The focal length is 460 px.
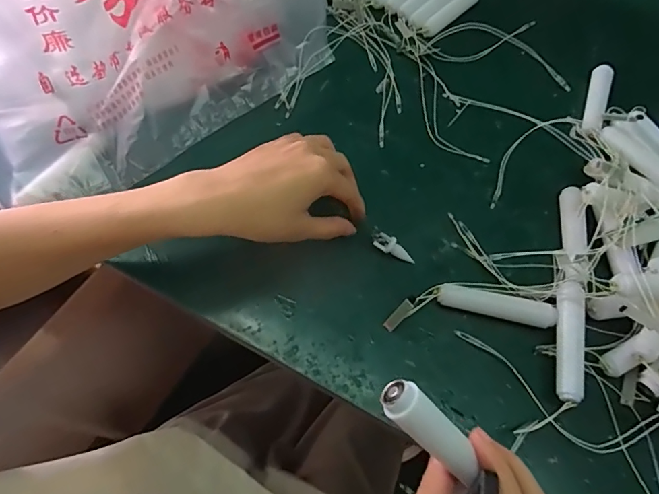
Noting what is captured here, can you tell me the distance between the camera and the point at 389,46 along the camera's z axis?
1.617ft

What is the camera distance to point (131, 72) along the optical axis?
38.5cm

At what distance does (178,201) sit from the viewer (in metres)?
0.292

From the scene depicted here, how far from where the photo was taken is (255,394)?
0.656 m

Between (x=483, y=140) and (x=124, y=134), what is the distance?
328 millimetres

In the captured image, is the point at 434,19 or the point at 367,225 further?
the point at 434,19

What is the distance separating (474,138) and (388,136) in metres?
0.083

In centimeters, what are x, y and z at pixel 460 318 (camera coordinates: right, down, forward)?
(10.2, 5.5, 35.7)

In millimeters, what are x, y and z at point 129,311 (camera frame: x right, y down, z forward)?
(-306, 100, 703)

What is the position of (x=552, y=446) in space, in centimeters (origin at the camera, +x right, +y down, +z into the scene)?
(15.4, 13.8, 31.7)

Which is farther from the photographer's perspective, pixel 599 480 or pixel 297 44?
pixel 297 44

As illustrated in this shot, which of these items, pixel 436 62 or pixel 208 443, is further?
pixel 208 443

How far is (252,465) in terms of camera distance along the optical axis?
0.566 m

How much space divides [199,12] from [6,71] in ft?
0.597

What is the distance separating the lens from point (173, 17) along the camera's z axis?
0.386 metres

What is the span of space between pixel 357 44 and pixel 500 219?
24.3 centimetres

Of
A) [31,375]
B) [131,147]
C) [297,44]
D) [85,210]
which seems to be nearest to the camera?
[85,210]

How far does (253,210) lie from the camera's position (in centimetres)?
30.6

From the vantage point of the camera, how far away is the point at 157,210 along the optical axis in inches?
11.36

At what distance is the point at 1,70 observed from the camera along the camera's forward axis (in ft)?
1.332

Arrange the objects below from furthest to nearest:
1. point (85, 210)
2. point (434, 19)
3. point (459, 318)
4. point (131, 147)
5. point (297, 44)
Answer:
point (434, 19)
point (297, 44)
point (131, 147)
point (459, 318)
point (85, 210)

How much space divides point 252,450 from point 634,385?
1.436 feet

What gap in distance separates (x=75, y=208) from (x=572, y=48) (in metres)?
0.515
